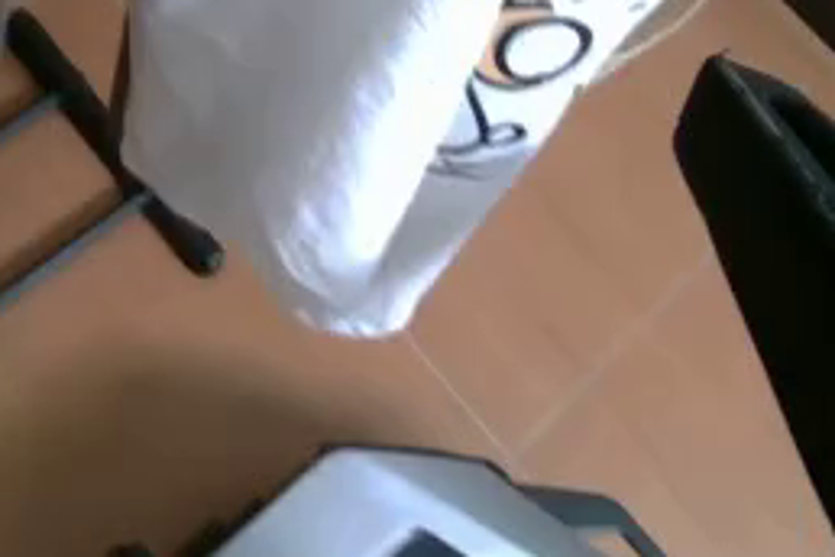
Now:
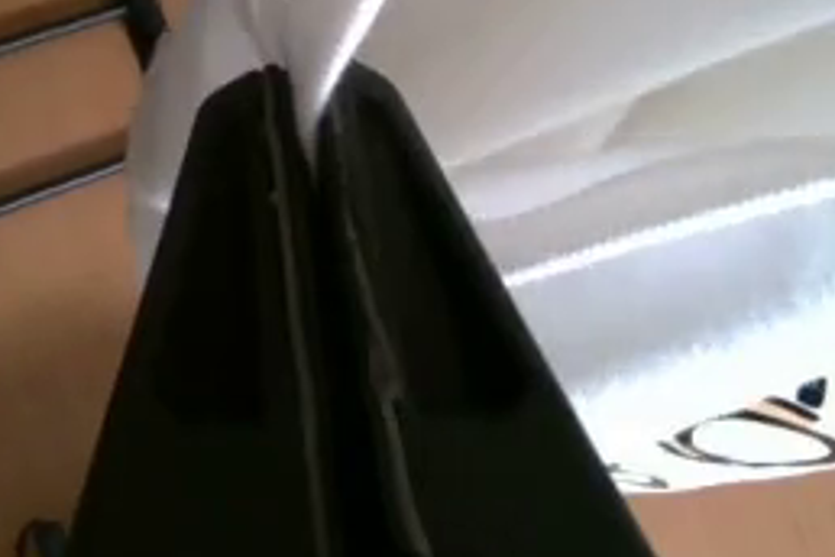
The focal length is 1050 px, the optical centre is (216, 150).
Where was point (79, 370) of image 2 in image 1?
[113, 424]
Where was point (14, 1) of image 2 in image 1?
out of view
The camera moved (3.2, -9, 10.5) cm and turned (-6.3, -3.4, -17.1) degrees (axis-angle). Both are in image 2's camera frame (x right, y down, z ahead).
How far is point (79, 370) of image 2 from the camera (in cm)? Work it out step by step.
In image 1: (113, 424)
Lens distortion: small
With the camera's turn undone = (113, 424) rotated by (6.3, 3.4, 17.1) degrees = (119, 272)
Disparity in y = 272 - 370 = -98 px
Pixels from centre = 272 - 150 = 122 px
Depth = (focal length * move down - pixels from centre * move ahead) / disparity = (1050 * (-9) - 122 * 10.5) / (-98) = (-9450 - 1281) / (-98) = -10731 / (-98) = 109.5 cm
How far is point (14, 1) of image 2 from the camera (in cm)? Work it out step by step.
In image 1: out of view, so can't triangulate
Depth by eye ~ 117.2 cm
